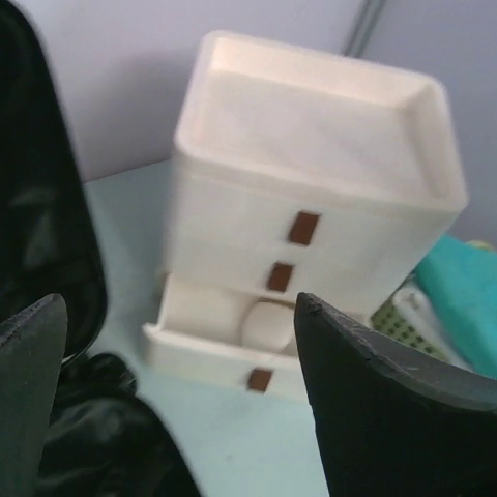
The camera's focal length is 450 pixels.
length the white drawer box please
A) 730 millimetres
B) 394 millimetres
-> B
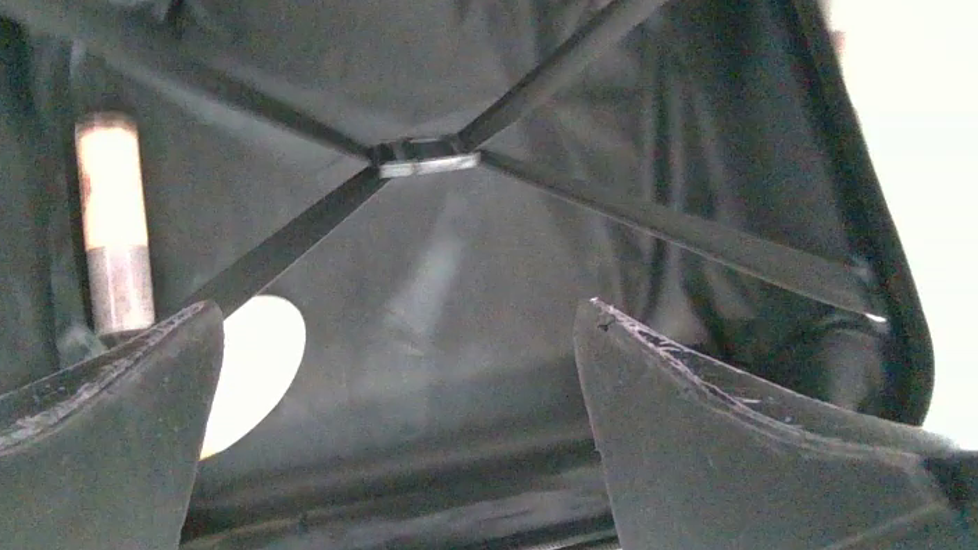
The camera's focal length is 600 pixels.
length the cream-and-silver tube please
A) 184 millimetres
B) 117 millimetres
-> B
